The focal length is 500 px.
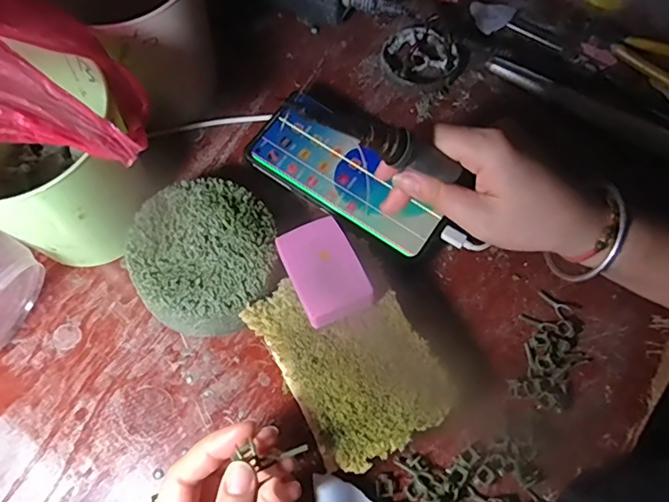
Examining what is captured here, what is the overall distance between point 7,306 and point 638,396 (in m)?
0.448

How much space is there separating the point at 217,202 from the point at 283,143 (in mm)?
76

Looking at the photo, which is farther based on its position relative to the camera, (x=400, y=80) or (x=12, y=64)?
(x=400, y=80)

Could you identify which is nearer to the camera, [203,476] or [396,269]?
[203,476]

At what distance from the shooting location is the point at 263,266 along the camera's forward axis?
33.7cm

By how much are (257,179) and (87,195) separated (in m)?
0.124

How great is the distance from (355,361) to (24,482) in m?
0.229

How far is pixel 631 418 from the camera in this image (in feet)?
1.120

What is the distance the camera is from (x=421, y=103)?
1.432 ft

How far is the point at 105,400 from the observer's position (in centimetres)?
33.9

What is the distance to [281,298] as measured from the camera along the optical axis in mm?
335

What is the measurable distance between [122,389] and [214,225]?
12.9cm

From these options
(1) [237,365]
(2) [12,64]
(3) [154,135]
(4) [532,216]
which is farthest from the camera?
(3) [154,135]

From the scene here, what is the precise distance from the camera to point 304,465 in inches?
12.74

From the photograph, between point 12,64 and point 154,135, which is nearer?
point 12,64

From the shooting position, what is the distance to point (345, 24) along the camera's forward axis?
0.465 meters

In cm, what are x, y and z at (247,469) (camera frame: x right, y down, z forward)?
(-4.3, 10.8, 24.4)

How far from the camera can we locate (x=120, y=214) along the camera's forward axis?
0.380m

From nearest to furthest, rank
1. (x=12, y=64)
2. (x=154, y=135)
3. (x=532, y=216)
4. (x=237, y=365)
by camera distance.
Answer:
(x=12, y=64) < (x=532, y=216) < (x=237, y=365) < (x=154, y=135)

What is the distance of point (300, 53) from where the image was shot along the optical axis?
1.499 feet

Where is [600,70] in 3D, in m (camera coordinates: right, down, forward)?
(0.238, -0.161, 0.451)

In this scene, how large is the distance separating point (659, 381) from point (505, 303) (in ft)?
0.393

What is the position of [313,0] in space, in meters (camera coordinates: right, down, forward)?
(-0.018, -0.213, 0.438)
